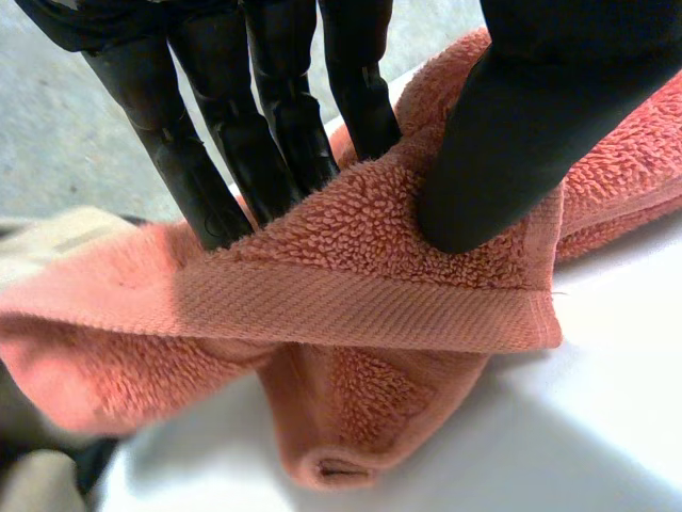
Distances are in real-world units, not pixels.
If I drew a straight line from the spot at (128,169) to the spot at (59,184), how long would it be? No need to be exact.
~8 cm
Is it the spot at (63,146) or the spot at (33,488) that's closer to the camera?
the spot at (33,488)
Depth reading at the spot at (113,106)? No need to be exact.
~51 cm
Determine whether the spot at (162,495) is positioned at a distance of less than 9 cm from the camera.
no
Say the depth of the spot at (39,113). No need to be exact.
~48 cm
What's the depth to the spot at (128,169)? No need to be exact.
~53 cm
